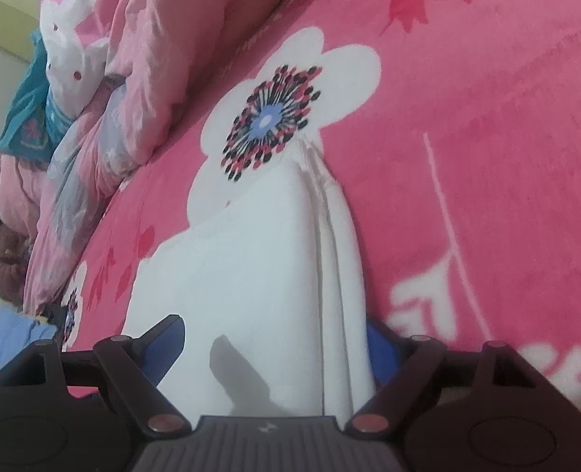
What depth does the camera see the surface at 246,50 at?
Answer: About 43.6 centimetres.
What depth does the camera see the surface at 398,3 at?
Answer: About 24.4 centimetres.
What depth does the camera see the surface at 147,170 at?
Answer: About 55.6 centimetres.
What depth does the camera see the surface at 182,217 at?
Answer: About 37.7 centimetres.
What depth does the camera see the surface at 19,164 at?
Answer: About 81.6 centimetres.
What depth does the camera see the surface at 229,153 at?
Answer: About 35.4 centimetres.
